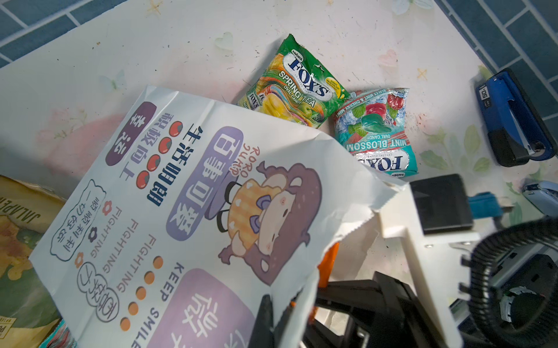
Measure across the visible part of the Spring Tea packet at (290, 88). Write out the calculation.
Physical size ≈ 11.6 cm
Edges: (265, 70), (328, 116)
Apparent size = √((328 - 265)² + (116 - 70)²) = 78 px
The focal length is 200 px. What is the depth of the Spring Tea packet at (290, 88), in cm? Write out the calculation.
Distance from the camera = focal length × physical size / apparent size = 200 × 11.6 / 78 = 29.7 cm
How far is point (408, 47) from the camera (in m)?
0.37
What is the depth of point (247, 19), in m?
0.34
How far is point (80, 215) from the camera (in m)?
0.17
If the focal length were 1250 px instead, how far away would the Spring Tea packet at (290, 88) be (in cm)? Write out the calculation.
Distance from the camera = focal length × physical size / apparent size = 1250 × 11.6 / 78 = 185.9 cm
